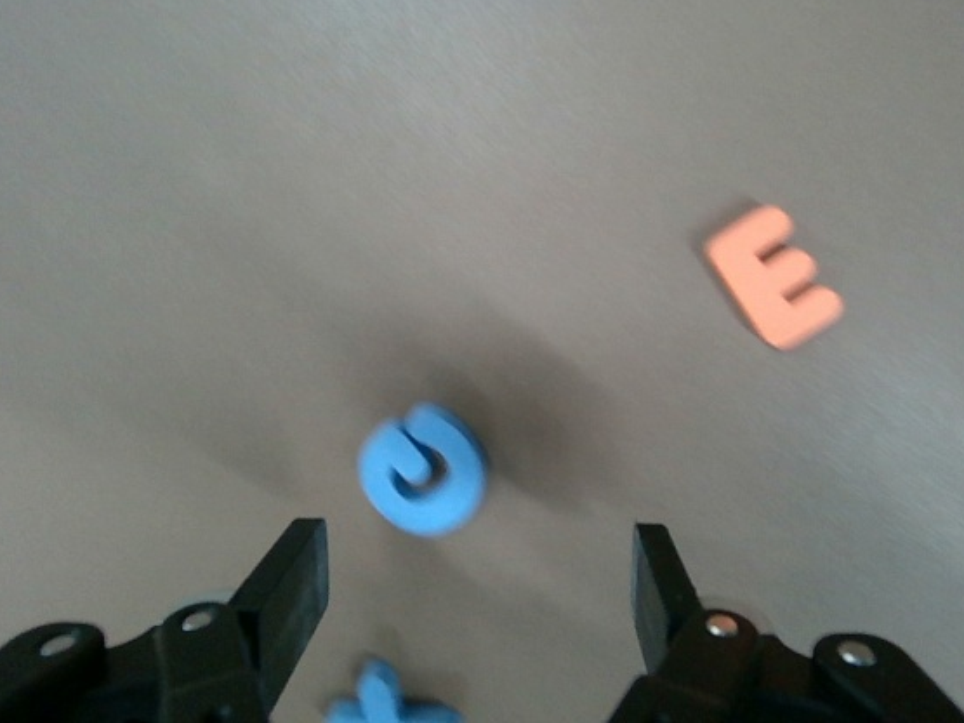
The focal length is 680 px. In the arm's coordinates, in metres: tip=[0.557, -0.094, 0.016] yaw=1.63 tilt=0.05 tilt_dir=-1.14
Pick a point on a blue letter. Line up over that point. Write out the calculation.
Blue letter: at (421, 470)
Where the gripper would land: (487, 532)
Error right in the image ≈ -0.016 m
Error up in the image ≈ 0.020 m
Image right, in the arm's axes = (cos(yaw), sin(yaw)) = (cos(1.63), sin(1.63)) = (-0.059, 0.998)
Image up, in the arm's axes = (-sin(yaw), cos(yaw)) = (-0.998, -0.059)
Move = error right · image right + error up · image up = -0.016 · (-0.059, 0.998) + 0.020 · (-0.998, -0.059) = (-0.019, -0.017) m
Goal = tip + move = (0.557, -0.094) + (-0.019, -0.017) = (0.538, -0.111) m
Length of the move = √((-0.019)² + (-0.017)²) = 0.025 m
Lined up before moving (within 0.02 m)? 0.025 ≥ 0.02, so no
